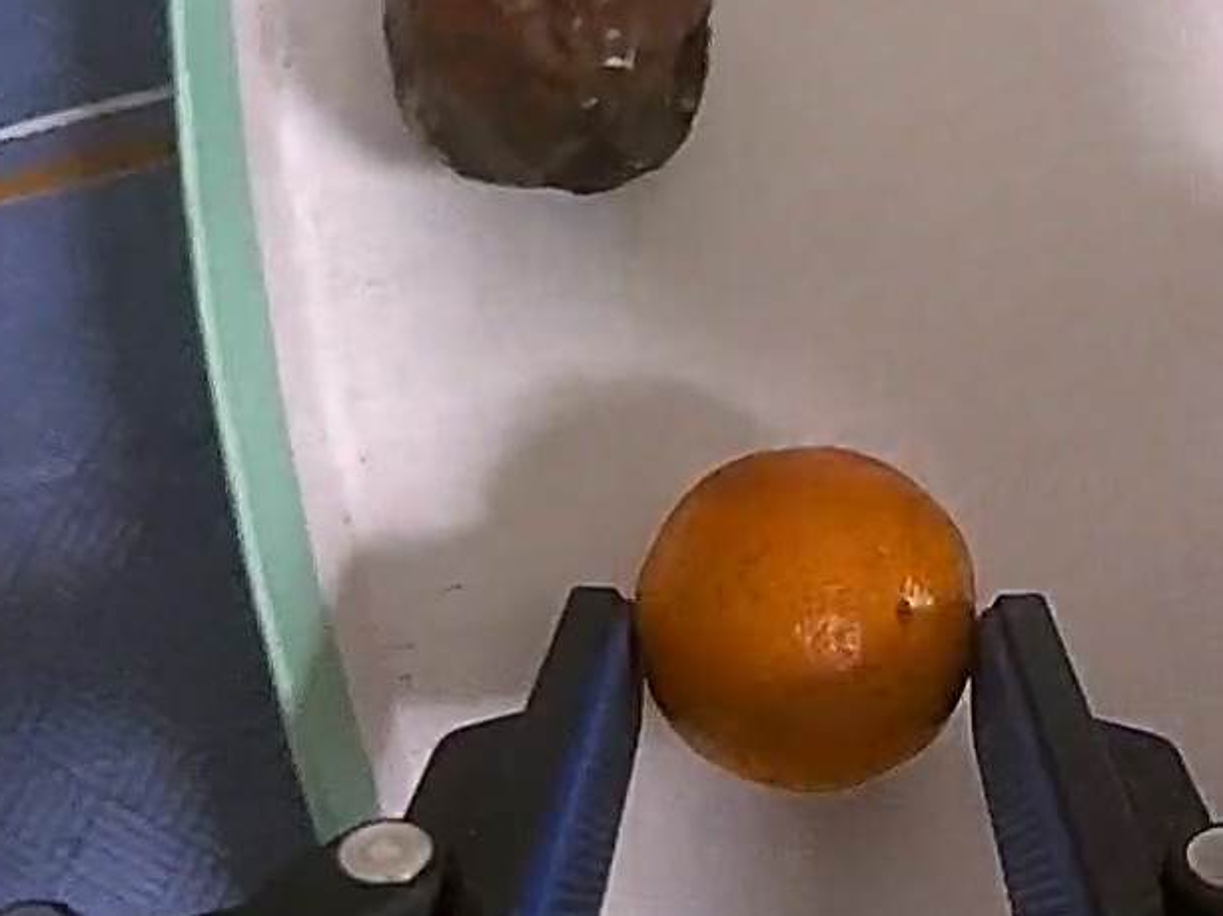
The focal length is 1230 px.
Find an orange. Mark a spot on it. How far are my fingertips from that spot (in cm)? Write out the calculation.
Where the fingertips would meet: pixel (787, 615), depth ≈ 13.1 cm
Orange: pixel (807, 619), depth ≈ 10.9 cm
Forward = object depth - fingertip depth = 10.9 - 13.1 = -2.2 cm
Right of the fingertips ≈ 0.2 cm
Down from the fingertips ≈ -0.5 cm
Distance = √(forward² + right² + down²) = √((-2.2)² + 0.2² + (-0.5)²) = 2.3 cm
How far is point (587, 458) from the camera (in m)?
0.142
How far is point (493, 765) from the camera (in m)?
0.090
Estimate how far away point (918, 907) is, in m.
0.138
